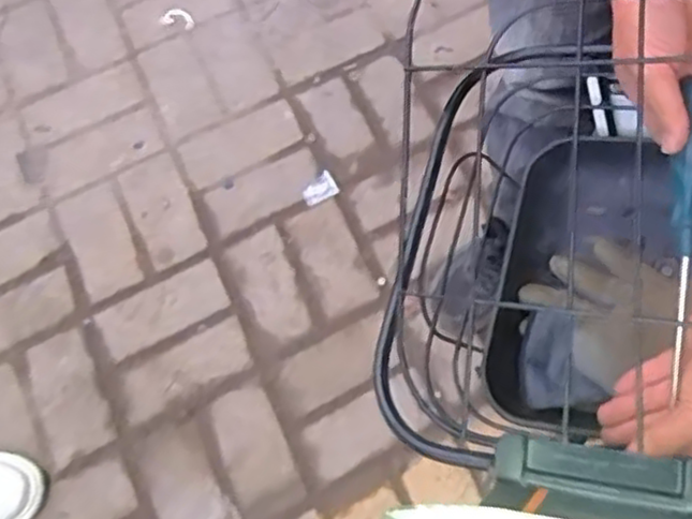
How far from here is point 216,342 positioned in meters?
1.161

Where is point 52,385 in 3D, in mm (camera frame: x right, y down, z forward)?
(-386, 161, 1185)

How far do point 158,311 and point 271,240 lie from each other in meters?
0.184

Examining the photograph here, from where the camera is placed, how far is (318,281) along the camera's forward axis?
115.3 cm

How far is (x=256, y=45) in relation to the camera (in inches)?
50.75

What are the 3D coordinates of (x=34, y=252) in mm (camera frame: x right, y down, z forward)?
(-439, -24, 1238)

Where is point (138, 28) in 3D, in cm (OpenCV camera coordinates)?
(-33.8, -39.9, 132.0)

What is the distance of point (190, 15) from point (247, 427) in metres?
0.679

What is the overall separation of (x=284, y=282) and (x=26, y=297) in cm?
36.4

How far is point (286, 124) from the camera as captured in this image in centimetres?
124.0

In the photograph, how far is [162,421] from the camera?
1.148 metres

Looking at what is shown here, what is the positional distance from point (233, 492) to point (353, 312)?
0.278 meters

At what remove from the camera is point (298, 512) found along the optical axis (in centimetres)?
107.9

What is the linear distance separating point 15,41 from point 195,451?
73.4 centimetres

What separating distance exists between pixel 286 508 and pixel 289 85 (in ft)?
2.100

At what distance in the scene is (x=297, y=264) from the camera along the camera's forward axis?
118.0 centimetres

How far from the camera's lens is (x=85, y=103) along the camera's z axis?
1.289m

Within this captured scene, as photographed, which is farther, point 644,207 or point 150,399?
point 150,399

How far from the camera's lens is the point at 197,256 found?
1.203 meters
